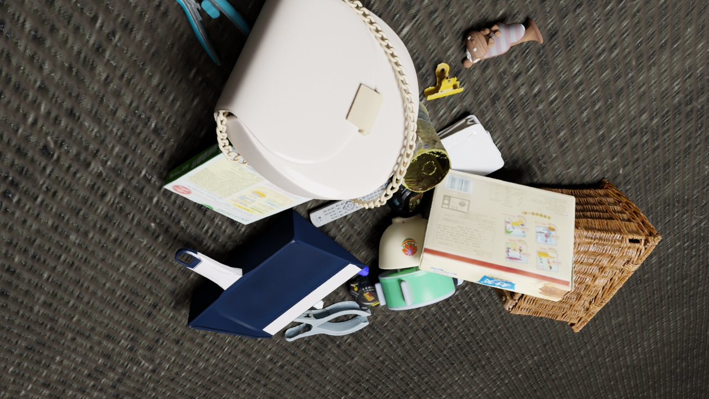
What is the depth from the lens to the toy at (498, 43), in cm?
65.1
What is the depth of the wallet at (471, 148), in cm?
76.9
